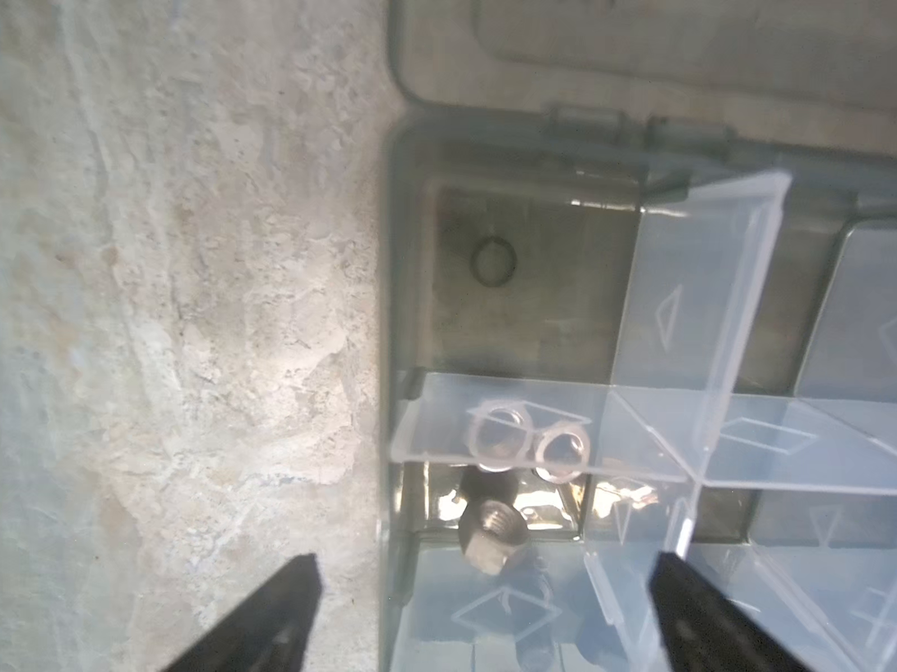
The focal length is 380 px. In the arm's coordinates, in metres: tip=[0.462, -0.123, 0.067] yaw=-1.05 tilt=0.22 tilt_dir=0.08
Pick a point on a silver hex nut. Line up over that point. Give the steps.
Silver hex nut: at (493, 535)
Where the gripper would land: (470, 458)
Error right in the picture ≈ 0.008 m
Error up in the picture ≈ -0.024 m
Picture right, in the arm's axes = (cos(yaw), sin(yaw)) = (cos(-1.05), sin(-1.05)) = (0.498, -0.867)
Picture up, in the arm's axes = (-sin(yaw), cos(yaw)) = (0.867, 0.498)
Move = error right · picture right + error up · picture up = 0.008 · (0.498, -0.867) + (-0.024) · (0.867, 0.498) = (-0.017, -0.019) m
Goal = tip + move = (0.462, -0.123) + (-0.017, -0.019) = (0.445, -0.142) m
Distance to move = √((-0.017)² + (-0.019)²) = 0.025 m
Lined up before moving (within 0.02 m)? 0.025 ≥ 0.02, so no
